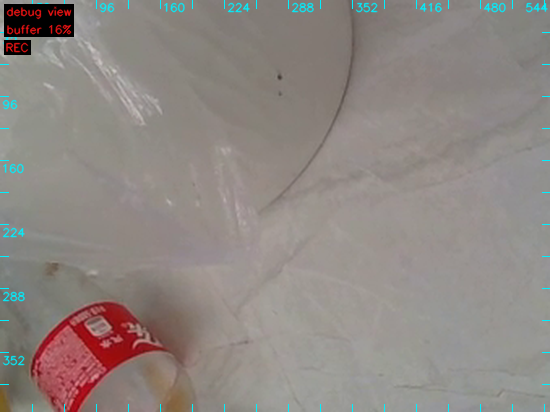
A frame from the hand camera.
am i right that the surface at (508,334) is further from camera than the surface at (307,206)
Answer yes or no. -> no
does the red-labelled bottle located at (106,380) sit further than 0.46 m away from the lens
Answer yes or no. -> no
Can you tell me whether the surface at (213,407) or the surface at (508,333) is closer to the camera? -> the surface at (508,333)
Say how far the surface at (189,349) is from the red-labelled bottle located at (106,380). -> approximately 0.058 m
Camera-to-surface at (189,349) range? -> approximately 0.374 m
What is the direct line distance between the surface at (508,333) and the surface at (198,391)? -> approximately 0.174 m
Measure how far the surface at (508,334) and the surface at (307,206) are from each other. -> approximately 0.126 m
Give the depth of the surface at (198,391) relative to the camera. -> approximately 0.364 m
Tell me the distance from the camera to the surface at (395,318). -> approximately 0.314 m
